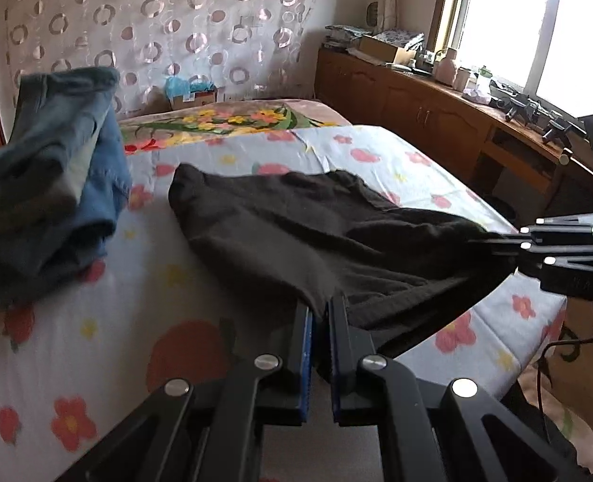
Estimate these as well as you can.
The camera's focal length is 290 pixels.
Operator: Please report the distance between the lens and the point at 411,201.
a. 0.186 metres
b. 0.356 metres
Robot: b.
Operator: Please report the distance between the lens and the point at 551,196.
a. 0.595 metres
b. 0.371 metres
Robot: a.
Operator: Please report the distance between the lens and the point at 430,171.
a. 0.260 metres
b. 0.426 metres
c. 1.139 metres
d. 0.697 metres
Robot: b.
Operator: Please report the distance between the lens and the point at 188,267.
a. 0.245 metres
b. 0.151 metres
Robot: a.
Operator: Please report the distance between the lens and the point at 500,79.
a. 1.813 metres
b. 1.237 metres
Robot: b.
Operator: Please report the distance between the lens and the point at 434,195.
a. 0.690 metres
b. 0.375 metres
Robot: b.
